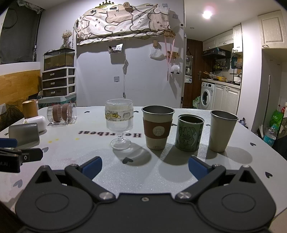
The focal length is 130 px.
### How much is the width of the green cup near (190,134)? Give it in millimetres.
I'd put it at 68 mm.

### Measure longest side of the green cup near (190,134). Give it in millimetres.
around 108 mm

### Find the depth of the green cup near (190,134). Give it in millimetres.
That's 327 mm.

